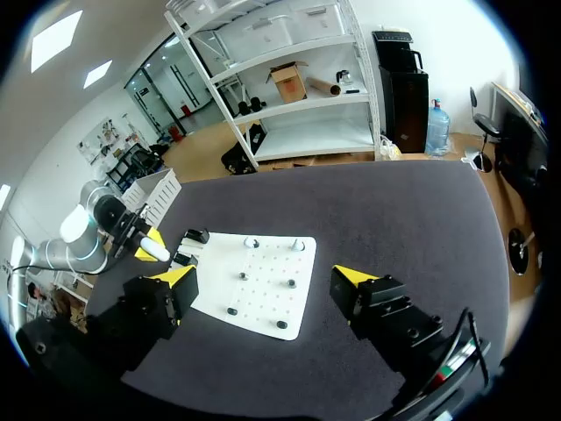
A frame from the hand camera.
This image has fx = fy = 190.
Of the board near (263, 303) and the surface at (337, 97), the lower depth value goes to the board near (263, 303).
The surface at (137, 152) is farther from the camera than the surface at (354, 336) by 207.2 cm.
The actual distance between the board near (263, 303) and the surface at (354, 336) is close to 13.7 cm.
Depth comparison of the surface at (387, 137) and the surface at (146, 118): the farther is the surface at (146, 118).
